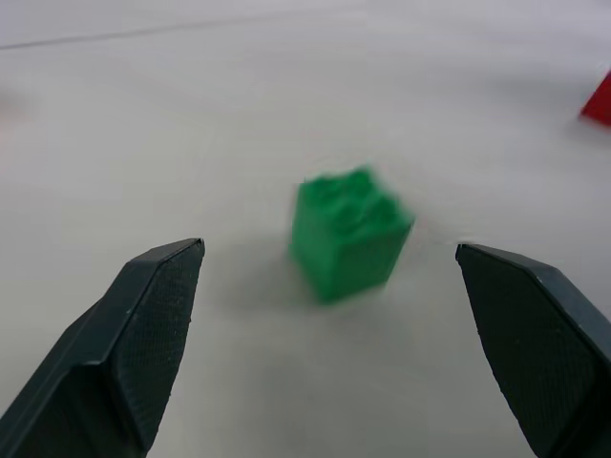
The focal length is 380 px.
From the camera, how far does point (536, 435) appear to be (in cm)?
6.8

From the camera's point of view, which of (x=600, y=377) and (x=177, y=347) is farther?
(x=177, y=347)

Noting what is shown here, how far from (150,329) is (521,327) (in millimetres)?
71

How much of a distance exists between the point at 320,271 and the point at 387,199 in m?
0.04

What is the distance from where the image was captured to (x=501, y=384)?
78mm

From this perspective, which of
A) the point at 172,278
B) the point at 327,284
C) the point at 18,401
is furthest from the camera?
the point at 327,284

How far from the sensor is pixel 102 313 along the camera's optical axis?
6.2 cm

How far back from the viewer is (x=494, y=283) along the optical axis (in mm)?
84

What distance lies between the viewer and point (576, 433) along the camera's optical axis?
60mm

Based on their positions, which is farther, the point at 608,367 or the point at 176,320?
the point at 176,320

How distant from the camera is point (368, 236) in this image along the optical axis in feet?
0.41

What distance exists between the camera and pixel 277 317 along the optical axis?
0.13 m

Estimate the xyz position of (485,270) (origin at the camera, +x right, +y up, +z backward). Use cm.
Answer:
(4.3, -0.9, -8.9)

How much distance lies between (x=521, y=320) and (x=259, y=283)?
88 millimetres

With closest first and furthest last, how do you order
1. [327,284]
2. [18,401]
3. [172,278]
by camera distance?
1. [18,401]
2. [172,278]
3. [327,284]

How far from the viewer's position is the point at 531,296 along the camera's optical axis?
0.07 m

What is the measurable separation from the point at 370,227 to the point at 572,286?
0.07m

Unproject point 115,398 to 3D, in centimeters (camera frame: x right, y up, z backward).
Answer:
(-3.0, -2.6, -5.8)

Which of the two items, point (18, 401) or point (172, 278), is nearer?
point (18, 401)

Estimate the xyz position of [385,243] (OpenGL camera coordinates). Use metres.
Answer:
(0.028, -0.005, -0.131)

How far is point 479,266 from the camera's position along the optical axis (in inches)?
3.59

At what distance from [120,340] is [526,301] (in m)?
0.07

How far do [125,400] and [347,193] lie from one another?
0.10 meters
